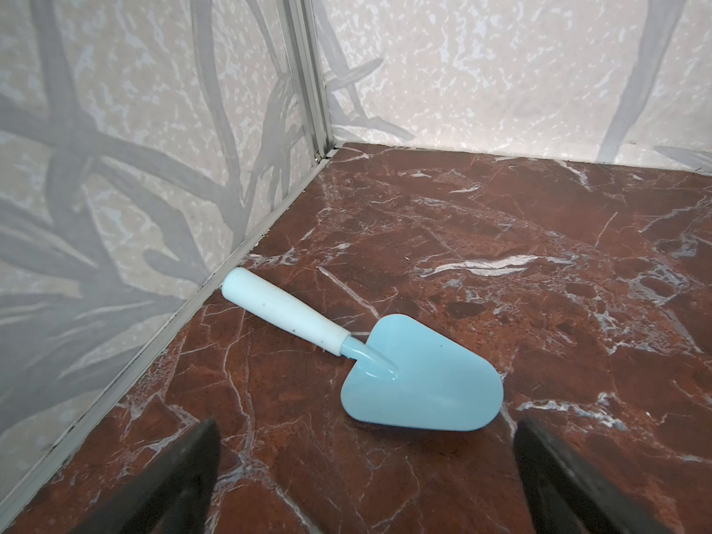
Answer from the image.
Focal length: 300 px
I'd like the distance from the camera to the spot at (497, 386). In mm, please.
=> 160
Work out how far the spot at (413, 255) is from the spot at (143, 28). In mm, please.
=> 284
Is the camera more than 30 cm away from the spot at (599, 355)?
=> No
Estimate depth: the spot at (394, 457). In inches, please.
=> 6.5
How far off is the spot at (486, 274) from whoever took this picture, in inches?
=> 9.6
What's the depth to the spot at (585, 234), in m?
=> 0.261
